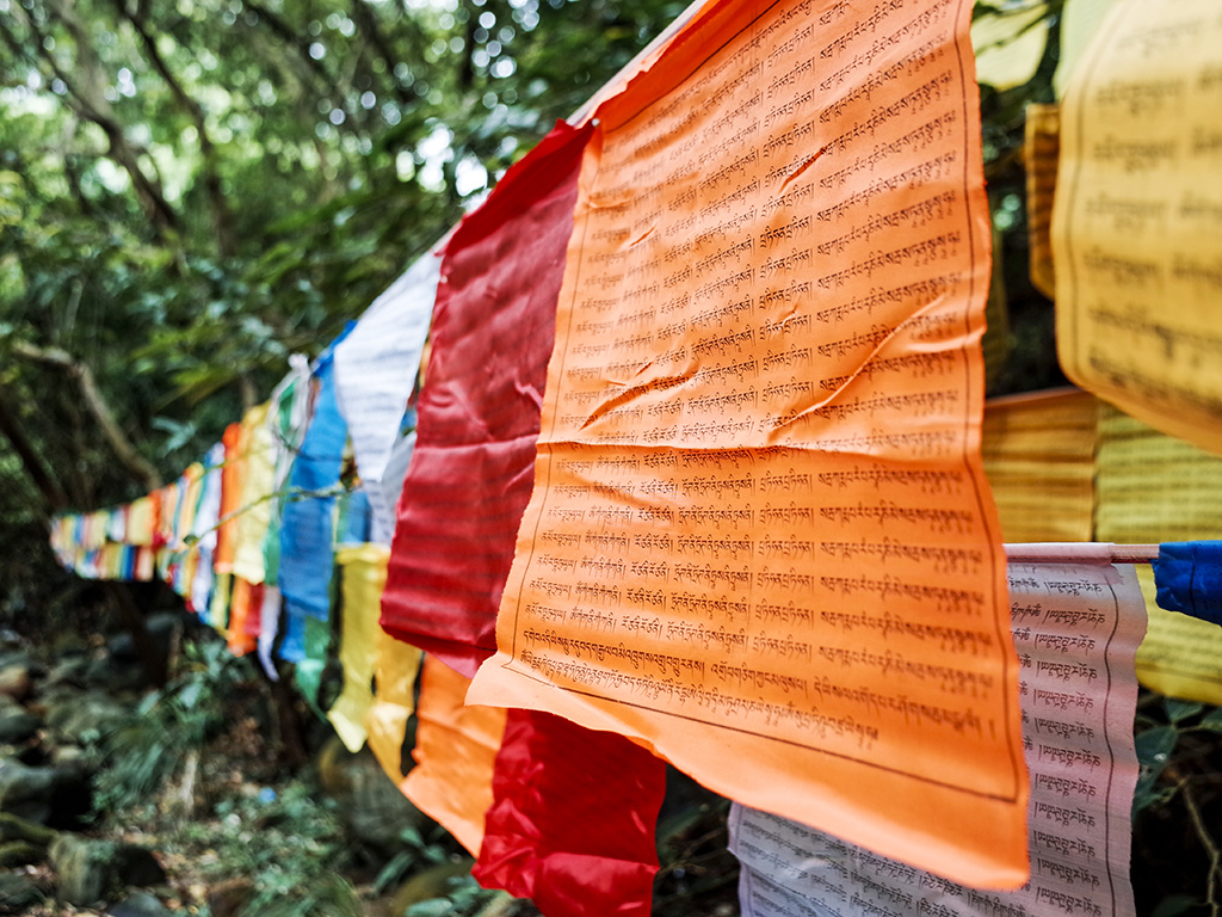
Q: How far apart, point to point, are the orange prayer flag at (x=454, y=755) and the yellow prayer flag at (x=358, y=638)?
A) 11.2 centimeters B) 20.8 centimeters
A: B
